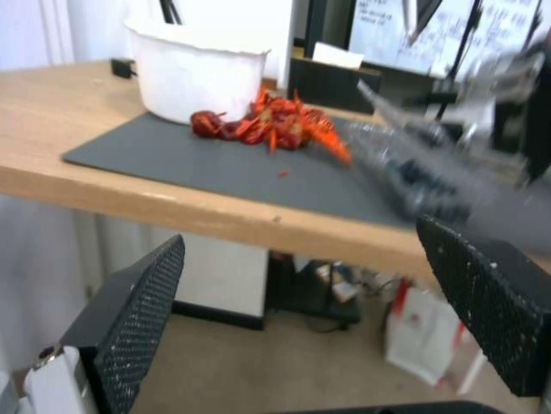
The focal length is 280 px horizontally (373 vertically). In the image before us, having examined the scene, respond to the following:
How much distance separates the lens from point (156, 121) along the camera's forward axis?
418 millimetres

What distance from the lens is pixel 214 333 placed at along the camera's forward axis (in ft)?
3.712

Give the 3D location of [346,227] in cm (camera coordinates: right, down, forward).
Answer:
(7.1, 1.3, 26.7)

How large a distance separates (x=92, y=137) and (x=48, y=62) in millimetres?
564

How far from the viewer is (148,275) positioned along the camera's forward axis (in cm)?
9.8

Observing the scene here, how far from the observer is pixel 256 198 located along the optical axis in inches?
11.18

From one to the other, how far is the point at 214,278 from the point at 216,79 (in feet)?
2.686

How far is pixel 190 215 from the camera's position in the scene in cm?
26.2

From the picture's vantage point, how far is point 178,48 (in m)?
0.372

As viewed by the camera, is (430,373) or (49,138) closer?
(49,138)

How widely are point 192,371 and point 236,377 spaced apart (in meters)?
0.158

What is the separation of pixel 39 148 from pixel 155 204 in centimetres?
15.5

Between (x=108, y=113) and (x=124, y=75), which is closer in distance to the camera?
(x=108, y=113)

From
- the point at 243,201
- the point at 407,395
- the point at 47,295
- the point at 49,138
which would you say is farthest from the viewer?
the point at 407,395

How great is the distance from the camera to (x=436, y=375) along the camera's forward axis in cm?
107.7

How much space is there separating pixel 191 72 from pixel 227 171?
139 millimetres

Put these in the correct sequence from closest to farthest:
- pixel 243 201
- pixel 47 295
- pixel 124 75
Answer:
pixel 243 201
pixel 124 75
pixel 47 295

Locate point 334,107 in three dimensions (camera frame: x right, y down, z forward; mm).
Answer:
(159, -194, 711)

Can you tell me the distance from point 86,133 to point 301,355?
987mm

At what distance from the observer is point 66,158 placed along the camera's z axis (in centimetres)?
28.6

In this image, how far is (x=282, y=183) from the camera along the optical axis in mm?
315

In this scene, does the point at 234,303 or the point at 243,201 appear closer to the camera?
the point at 243,201

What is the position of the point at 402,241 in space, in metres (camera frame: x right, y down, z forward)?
(0.121, 0.023, 0.261)
